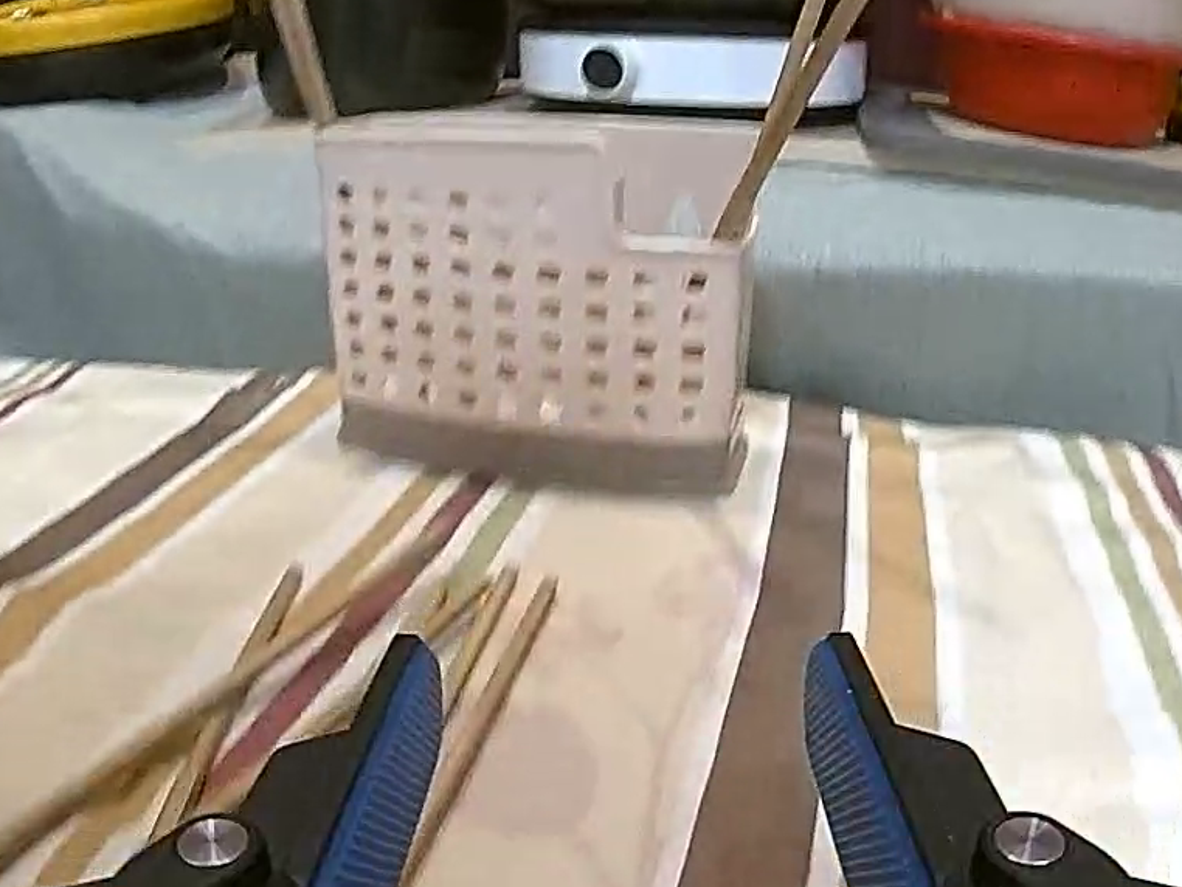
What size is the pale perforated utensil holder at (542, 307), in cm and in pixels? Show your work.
True size ≈ 14.9 cm
Edge pixels: (525, 478), (536, 117)
Size in pixels = √((536 - 525)² + (478 - 117)²) = 361 px
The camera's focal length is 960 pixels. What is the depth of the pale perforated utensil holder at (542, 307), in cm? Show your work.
Depth = focal length × true size / size in pixels = 960 × 14.9 / 361 = 39.6 cm
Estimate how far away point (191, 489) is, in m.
0.388
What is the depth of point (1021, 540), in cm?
35.5
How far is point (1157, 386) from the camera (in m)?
0.479
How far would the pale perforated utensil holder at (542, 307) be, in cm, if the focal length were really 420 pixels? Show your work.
Depth = focal length × true size / size in pixels = 420 × 14.9 / 361 = 17.3 cm
